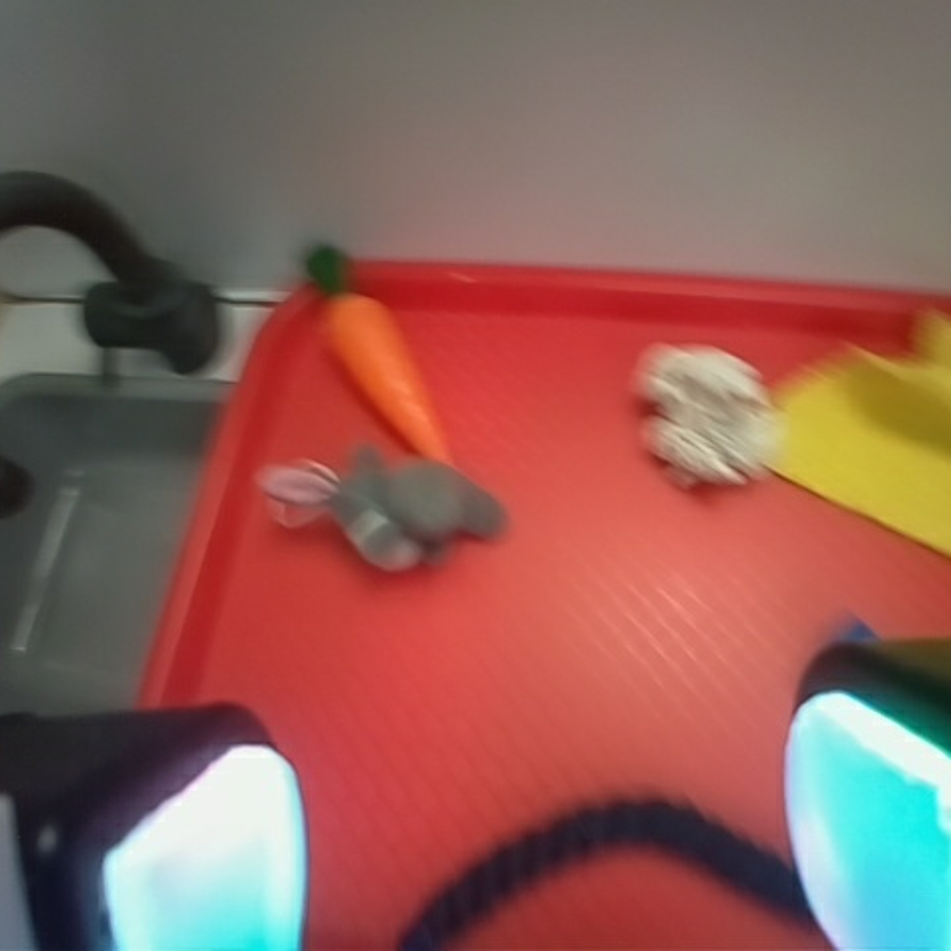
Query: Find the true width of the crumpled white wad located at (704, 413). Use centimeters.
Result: 5.3
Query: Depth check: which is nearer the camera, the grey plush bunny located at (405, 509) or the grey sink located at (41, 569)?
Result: grey plush bunny
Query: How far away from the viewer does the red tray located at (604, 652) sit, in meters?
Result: 0.262
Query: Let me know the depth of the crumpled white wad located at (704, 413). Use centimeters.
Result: 28.5
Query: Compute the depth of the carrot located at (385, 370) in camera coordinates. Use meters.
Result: 0.296
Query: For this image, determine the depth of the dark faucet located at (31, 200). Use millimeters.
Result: 223
